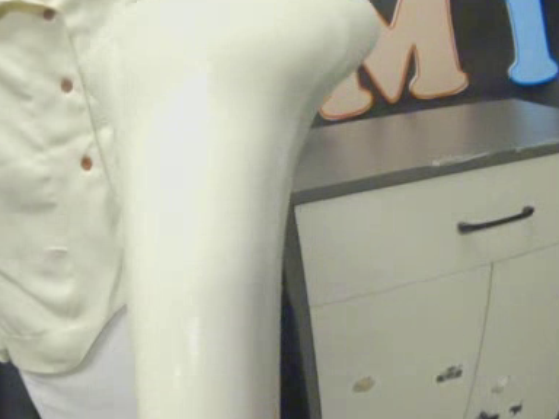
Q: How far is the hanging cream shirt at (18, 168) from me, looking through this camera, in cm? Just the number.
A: 48.3
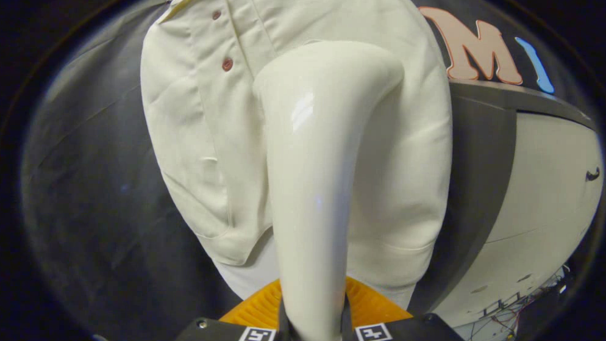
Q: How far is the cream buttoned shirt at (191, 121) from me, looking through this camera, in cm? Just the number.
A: 20.1
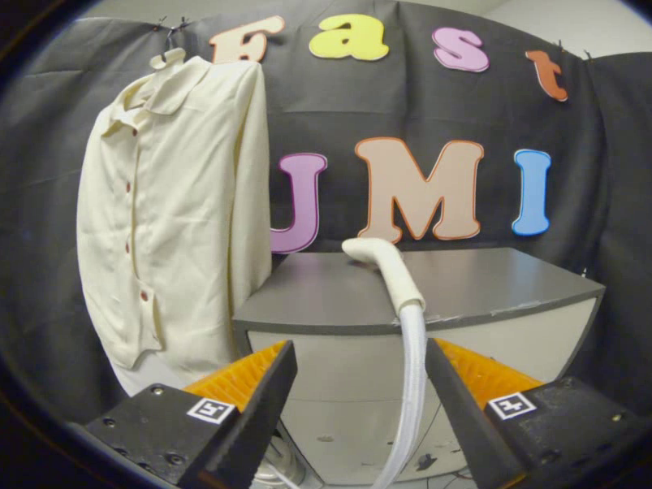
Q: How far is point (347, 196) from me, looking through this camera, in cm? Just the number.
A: 64.3
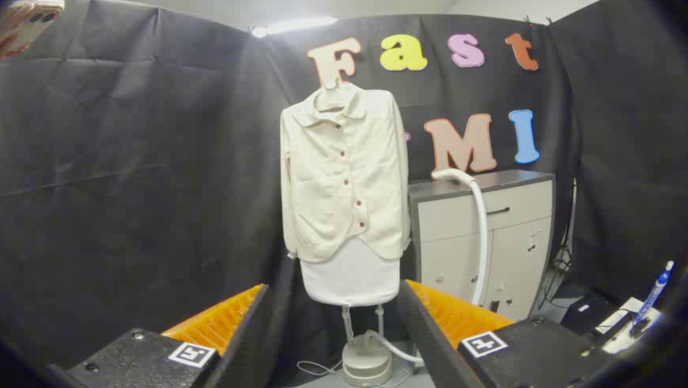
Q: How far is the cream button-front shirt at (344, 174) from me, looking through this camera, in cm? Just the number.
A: 81.1
